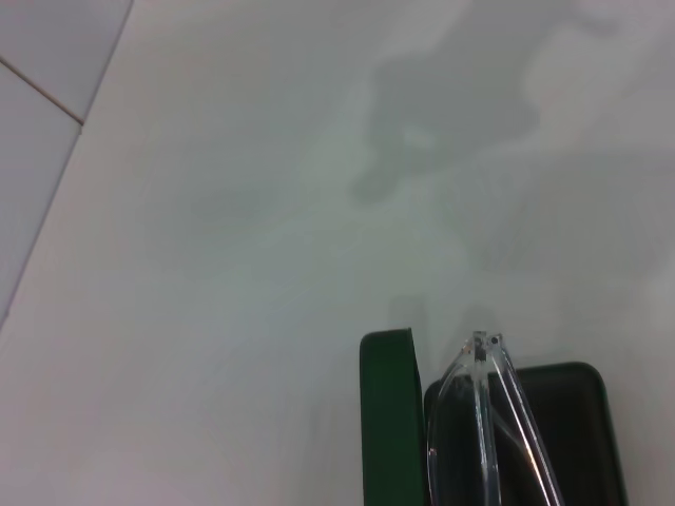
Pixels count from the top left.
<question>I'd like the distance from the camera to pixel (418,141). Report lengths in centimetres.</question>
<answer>approximately 32.0 cm</answer>
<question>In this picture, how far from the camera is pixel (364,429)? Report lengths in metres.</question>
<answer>approximately 0.185 m</answer>
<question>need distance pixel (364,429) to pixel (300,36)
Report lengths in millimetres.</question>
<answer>approximately 282 mm</answer>
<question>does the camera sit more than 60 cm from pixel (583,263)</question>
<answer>nope</answer>
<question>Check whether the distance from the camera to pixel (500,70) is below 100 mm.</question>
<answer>nope</answer>
